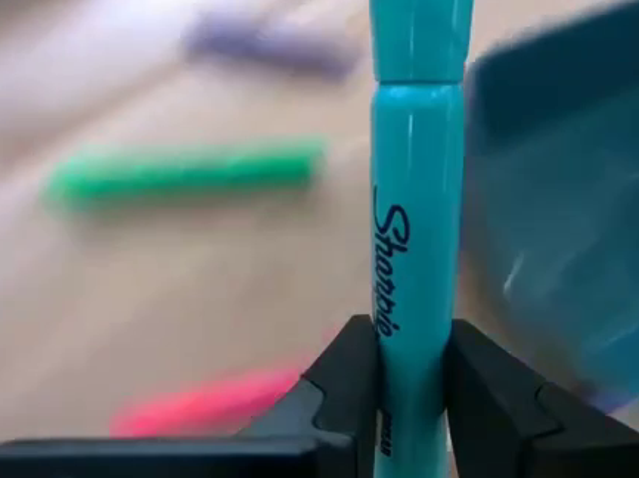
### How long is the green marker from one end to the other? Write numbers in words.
one hundred twenty-nine millimetres

